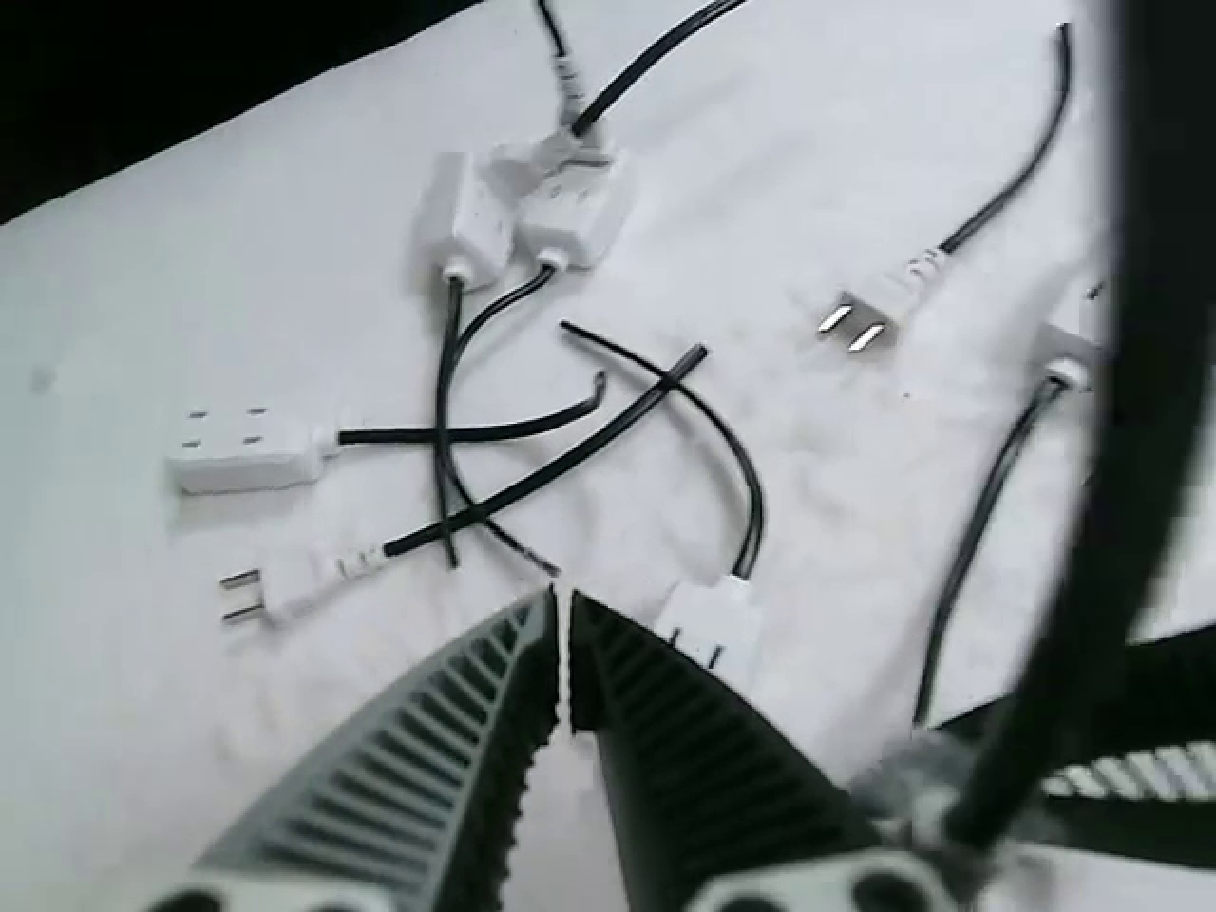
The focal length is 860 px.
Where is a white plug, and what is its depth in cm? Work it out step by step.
Pixel: (251, 447)
Edge pixels: (167, 454), (336, 442)
Span in pixels = sqrt((336 - 167)**2 + (454 - 442)**2) = 169 px
True span ~ 5.5 cm
Depth = focal length * true span / span in pixels = 860 * 5.5 / 169 = 28.0 cm
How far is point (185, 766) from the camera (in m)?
0.258
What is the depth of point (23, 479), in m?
0.330
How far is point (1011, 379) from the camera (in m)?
0.266
